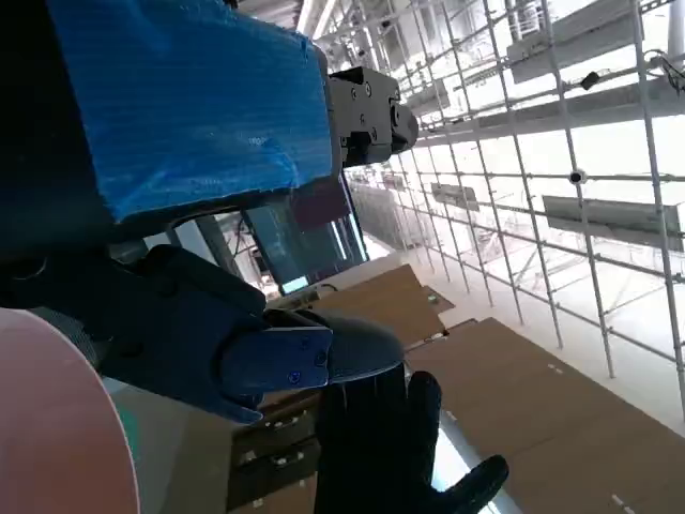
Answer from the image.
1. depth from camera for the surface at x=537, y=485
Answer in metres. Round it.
2.03 m
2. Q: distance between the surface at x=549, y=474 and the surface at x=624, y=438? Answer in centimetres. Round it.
45 cm
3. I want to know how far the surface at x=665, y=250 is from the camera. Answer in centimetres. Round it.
243 cm
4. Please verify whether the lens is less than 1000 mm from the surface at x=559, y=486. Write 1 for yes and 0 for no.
0
